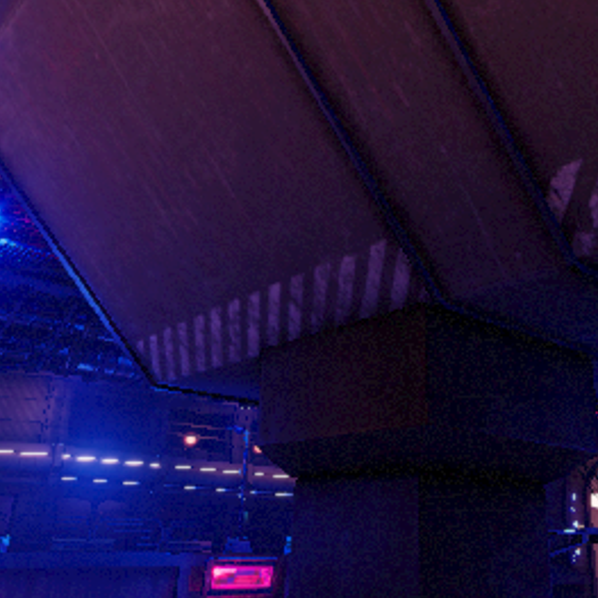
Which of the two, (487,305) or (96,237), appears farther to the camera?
(96,237)

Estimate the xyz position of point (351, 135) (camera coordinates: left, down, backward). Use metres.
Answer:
(-0.50, -1.47, -6.42)

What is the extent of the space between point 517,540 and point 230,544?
85.6 ft

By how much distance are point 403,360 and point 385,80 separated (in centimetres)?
264

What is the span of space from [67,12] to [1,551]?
23.9 meters

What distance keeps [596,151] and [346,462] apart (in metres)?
4.15

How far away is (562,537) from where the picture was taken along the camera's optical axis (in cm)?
3867

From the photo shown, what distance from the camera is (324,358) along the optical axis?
7977 mm

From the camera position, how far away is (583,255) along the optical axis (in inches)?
221

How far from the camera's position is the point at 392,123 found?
6.08 m

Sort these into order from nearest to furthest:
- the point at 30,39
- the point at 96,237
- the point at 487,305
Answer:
1. the point at 487,305
2. the point at 30,39
3. the point at 96,237

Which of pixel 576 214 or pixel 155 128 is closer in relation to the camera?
pixel 576 214

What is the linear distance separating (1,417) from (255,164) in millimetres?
30335

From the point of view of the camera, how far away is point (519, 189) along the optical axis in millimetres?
5654

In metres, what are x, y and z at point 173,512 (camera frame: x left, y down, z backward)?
(6.03, 10.60, -37.58)

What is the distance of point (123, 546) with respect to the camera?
3559 centimetres

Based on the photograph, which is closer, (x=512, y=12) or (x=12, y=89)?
(x=512, y=12)

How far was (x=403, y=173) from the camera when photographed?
6.28m

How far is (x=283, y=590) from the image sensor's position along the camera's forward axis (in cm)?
3301

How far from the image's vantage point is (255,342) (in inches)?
354

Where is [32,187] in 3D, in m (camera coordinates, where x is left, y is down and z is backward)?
(3.60, -1.56, -10.32)

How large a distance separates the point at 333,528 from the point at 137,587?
24.1 meters

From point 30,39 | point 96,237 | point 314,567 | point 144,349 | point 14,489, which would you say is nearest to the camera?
point 314,567
